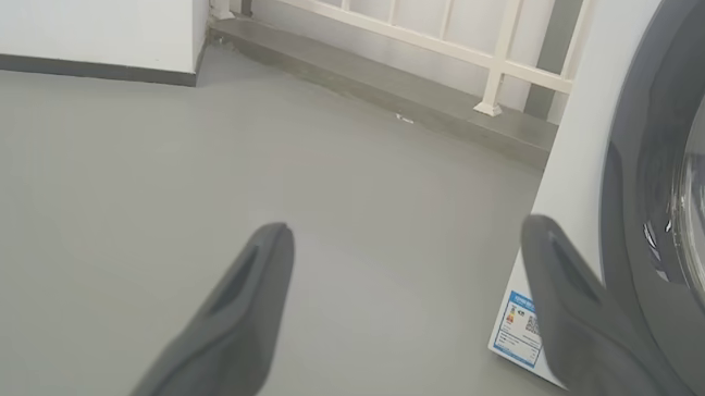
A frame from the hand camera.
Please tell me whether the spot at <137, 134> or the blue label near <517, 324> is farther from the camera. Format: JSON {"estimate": "spot at <137, 134>"}
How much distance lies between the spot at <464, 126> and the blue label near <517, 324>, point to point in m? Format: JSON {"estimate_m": 0.88}
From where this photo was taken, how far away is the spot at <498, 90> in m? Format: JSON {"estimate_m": 1.50}
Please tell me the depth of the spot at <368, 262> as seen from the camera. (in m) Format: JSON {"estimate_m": 1.00}
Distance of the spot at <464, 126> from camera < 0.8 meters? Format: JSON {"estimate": false}
